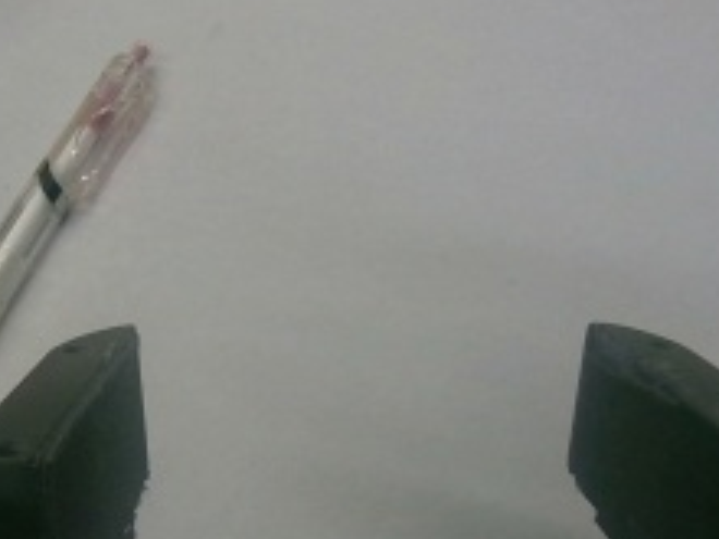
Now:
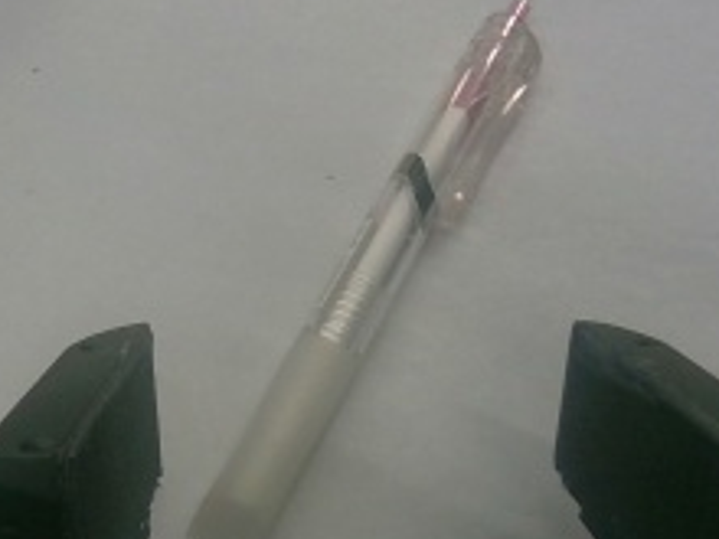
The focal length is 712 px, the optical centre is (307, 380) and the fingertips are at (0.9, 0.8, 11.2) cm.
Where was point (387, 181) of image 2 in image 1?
[28, 182]
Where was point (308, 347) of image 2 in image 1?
out of view
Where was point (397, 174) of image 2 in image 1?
[33, 177]
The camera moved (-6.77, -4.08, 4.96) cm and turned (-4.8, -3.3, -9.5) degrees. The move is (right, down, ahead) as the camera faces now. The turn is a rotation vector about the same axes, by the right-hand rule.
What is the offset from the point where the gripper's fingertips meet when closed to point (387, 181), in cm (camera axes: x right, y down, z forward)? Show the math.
Same point in image 1: (28, 182)
Lens distortion: small
Corrected for the turn = (28, 182) rotated by (4.8, 3.3, 9.5) degrees = (108, 80)
Shift in x = 108 - 387 = -279 px
Pixels from centre = 108 - 307 = -199 px
Depth = (focal length * move right - pixels from centre * move ahead) / shift = (712 * (-6.77) - (-199) * 4.96) / (-279) = (-4820.24 - (-987.04)) / (-279) = -3833.2 / (-279) = 13.7 cm
Right of the camera = (x - centre x) * depth / focal length = (387 - 307) * 13.7 / 712 = 1.5 cm
Down from the camera = (y - centre y) * depth / focal length = (181 - 380) * 13.7 / 712 = -3.8 cm
From the fingertips = (right, down, depth) - fingertips = (1.5, -3.8, 13.7) - (0.9, 0.8, 11.2) = (0.6, -4.6, 2.5) cm
Between the fingers? no
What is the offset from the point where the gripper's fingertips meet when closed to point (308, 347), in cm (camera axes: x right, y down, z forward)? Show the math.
Same point in image 1: out of view, so can't triangulate
Estimated depth ≈ 12.2 cm
Right of the camera = (x - centre x) * depth / focal length = (308 - 307) * 12.2 / 712 = 0.0 cm
Down from the camera = (y - centre y) * depth / focal length = (347 - 380) * 12.2 / 712 = -0.6 cm
From the fingertips = (right, down, depth) - fingertips = (0.0, -0.6, 12.2) - (0.9, 0.8, 11.2) = (-0.9, -1.4, 1.0) cm
Between the fingers? maybe
